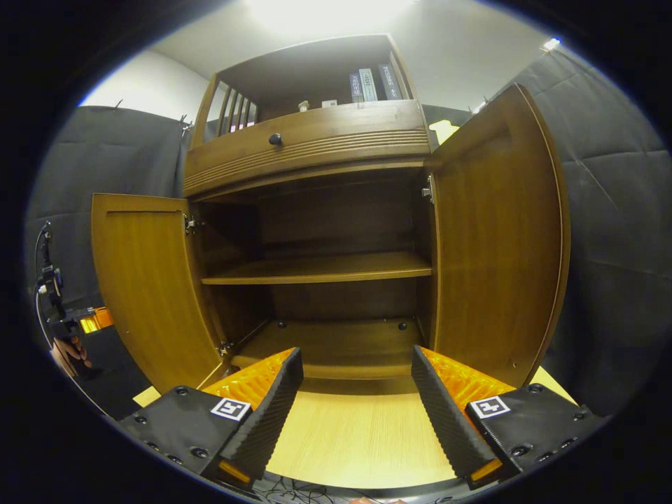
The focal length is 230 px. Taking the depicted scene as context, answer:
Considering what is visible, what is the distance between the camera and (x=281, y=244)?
2.479 ft

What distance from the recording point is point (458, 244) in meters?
0.275

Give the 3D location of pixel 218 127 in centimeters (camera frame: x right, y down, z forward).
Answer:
(-32.9, -38.3, 46.1)

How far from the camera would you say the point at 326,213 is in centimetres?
72.2

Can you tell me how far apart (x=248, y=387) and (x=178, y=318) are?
0.409 metres

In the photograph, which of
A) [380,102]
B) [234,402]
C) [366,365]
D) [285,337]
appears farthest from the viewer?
[285,337]

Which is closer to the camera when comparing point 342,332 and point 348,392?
point 348,392

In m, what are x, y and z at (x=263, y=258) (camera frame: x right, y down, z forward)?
(-0.250, 0.025, 0.741)

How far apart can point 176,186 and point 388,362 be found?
40.16 inches

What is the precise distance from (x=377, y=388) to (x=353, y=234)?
0.532 meters

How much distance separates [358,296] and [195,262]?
54.6 cm

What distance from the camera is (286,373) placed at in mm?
106

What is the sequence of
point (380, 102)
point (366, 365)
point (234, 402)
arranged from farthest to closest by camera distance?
1. point (366, 365)
2. point (380, 102)
3. point (234, 402)

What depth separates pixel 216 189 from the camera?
0.415 metres

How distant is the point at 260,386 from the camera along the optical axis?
0.086 meters

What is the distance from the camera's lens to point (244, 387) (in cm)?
8.3

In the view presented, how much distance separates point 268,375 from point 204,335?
45.3 centimetres

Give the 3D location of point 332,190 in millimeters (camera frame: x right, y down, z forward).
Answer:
(-15, -227, 708)

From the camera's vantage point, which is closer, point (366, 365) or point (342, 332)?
point (366, 365)

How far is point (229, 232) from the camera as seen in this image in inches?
23.23

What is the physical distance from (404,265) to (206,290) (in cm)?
46.2

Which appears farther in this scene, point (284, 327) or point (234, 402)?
point (284, 327)

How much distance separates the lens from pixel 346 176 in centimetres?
43.6
